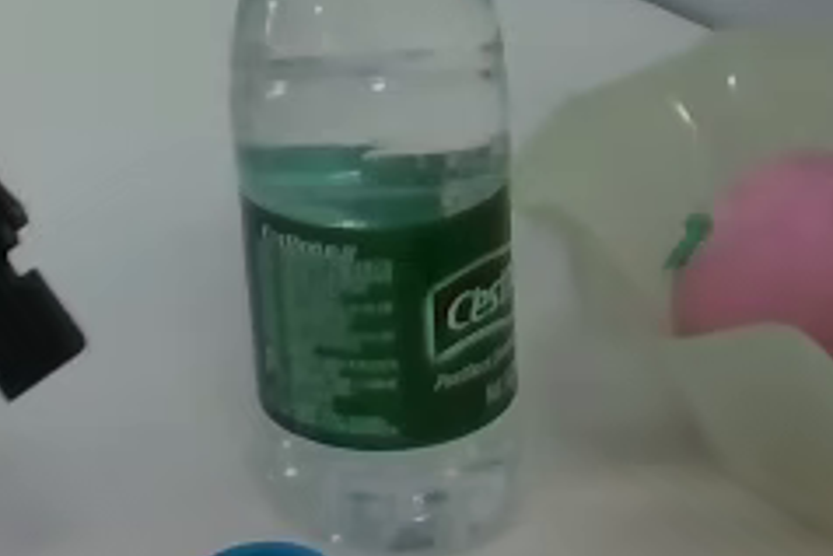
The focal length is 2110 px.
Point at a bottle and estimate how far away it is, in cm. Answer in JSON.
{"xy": [369, 47], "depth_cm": 43.5}
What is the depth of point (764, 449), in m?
0.458
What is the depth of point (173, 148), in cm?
69.6
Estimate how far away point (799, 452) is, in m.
0.447
